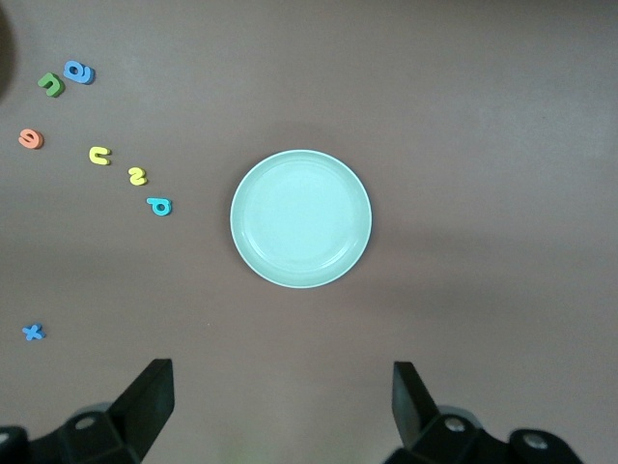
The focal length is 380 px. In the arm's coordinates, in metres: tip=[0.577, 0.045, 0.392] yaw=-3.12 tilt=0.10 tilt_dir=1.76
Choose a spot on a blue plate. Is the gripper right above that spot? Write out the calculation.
Blue plate: pixel (301, 208)
Spot straight below the gripper: (296, 219)
Error right in the picture ≈ 0.007 m
Error up in the picture ≈ 0.016 m
Picture right, in the arm's axes = (cos(yaw), sin(yaw)) = (cos(-3.12), sin(-3.12)) = (-1.000, -0.022)
Picture up, in the arm's axes = (-sin(yaw), cos(yaw)) = (0.022, -1.000)
Move = error right · picture right + error up · picture up = 0.007 · (-1.000, -0.022) + 0.016 · (0.022, -1.000) = (-0.007, -0.016) m
Goal = tip + move = (0.577, 0.045) + (-0.007, -0.016) = (0.570, 0.029) m
Length of the move = √((-0.007)² + (-0.016)²) = 0.017 m
Lined up (within 0.02 m)? 0.017 < 0.02, so yes
